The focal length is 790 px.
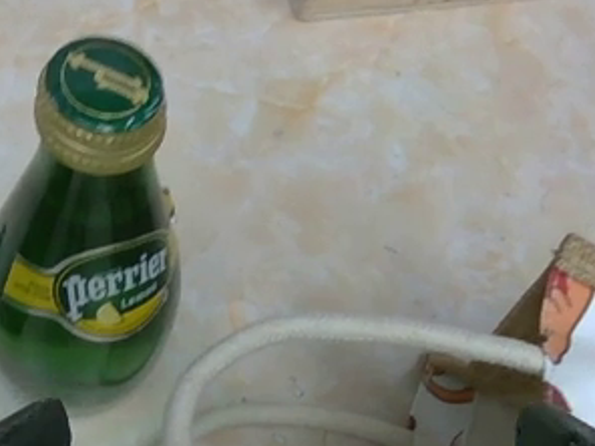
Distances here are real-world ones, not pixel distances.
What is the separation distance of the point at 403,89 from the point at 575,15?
0.496 feet

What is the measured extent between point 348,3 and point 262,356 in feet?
0.682

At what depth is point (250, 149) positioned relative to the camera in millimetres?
400

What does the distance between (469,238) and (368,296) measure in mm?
70

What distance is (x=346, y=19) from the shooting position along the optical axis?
0.459m

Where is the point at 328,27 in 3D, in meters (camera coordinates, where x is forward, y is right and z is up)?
(0.452, 0.017, 0.107)

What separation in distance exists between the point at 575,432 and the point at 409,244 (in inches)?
11.10

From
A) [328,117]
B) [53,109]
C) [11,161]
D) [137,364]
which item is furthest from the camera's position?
[328,117]

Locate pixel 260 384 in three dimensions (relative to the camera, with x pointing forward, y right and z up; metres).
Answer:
(0.345, -0.017, -0.072)

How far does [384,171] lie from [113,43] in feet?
0.848

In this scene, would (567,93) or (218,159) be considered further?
(567,93)

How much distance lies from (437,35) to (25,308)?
32.5 cm

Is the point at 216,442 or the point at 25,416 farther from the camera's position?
the point at 216,442

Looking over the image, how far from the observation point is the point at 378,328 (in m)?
0.236

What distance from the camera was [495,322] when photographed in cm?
39.7

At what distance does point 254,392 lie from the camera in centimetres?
34.2

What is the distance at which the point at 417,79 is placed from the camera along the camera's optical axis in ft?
1.490

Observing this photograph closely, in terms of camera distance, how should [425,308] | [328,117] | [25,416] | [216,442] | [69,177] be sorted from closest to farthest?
[25,416] < [69,177] < [216,442] < [425,308] < [328,117]

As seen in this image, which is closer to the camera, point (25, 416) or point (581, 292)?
point (25, 416)

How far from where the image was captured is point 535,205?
0.439m

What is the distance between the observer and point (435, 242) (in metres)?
0.408

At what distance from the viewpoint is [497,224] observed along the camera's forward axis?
0.425 m

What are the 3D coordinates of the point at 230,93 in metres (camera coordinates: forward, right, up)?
(0.412, -0.035, 0.065)
